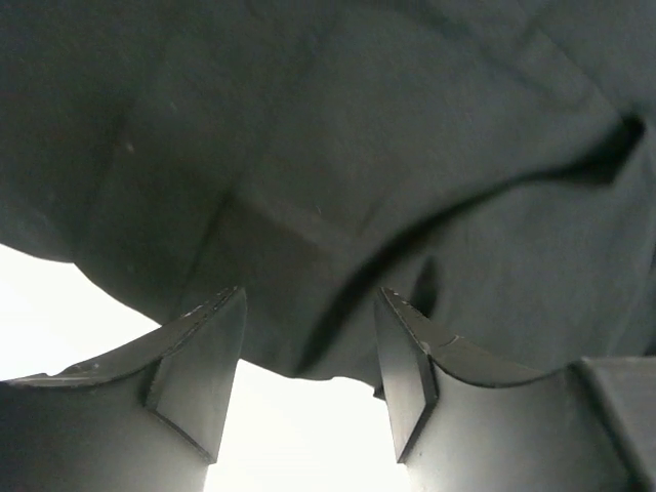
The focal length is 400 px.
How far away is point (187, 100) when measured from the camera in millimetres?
134

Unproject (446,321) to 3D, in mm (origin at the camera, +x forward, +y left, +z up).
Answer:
(202, -58, -35)

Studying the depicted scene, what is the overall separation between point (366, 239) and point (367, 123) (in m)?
0.048

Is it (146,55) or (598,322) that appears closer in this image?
(146,55)

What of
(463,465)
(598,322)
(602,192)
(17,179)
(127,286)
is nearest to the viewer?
(463,465)

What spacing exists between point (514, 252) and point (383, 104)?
103 millimetres

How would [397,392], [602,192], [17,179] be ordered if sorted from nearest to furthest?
[397,392], [17,179], [602,192]

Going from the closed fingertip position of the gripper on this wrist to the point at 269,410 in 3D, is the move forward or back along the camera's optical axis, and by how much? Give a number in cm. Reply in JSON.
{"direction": "forward", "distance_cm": 6.1}

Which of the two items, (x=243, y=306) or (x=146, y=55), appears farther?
(x=243, y=306)

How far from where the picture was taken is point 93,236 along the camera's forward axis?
0.480ft

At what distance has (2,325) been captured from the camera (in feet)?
0.506

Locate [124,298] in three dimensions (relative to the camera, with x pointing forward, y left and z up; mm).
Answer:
(161, 83, -19)

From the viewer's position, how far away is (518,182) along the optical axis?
0.183 m

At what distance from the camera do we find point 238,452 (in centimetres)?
21.8

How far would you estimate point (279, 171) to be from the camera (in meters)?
0.151

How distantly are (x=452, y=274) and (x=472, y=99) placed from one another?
0.256 feet

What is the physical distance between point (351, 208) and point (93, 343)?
12.2 centimetres

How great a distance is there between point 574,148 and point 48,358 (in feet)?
0.816

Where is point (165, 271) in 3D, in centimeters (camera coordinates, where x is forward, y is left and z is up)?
(15.9, 6.6, -0.8)

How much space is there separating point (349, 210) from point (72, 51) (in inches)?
4.18

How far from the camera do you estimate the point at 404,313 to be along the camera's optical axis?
113mm

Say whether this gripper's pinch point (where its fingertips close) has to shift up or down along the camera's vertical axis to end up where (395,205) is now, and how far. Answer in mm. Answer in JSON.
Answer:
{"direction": "up", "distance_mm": 36}

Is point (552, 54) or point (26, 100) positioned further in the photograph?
point (552, 54)

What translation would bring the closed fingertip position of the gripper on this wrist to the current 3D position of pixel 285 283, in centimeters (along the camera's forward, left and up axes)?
(2.4, 1.4, 0.3)

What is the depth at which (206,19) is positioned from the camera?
0.413ft

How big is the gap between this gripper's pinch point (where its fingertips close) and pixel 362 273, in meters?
0.038

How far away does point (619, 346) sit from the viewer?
0.260 meters
